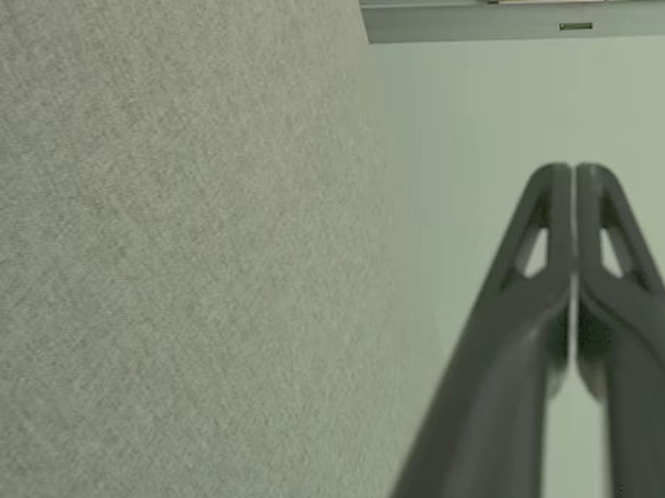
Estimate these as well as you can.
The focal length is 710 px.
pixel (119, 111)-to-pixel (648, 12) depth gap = 16.4 in
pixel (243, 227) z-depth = 11.5 in
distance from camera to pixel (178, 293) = 10.2 in
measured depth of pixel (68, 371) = 8.7 in
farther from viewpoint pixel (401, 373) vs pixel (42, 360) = pixel (401, 373)
